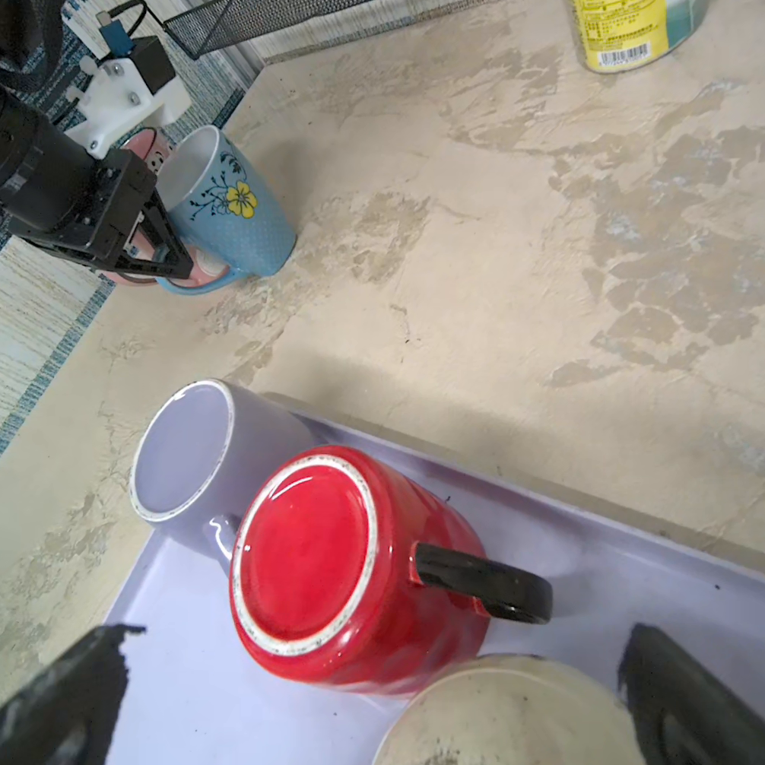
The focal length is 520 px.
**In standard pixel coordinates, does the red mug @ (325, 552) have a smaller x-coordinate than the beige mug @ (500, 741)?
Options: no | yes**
yes

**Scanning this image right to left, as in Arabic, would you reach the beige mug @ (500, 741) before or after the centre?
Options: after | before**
before

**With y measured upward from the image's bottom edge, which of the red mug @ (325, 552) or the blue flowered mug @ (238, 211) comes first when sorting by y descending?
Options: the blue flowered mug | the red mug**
the blue flowered mug

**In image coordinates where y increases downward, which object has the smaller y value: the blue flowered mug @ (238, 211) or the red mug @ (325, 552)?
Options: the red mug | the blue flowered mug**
the blue flowered mug

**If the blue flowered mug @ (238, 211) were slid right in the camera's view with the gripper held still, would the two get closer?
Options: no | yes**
yes

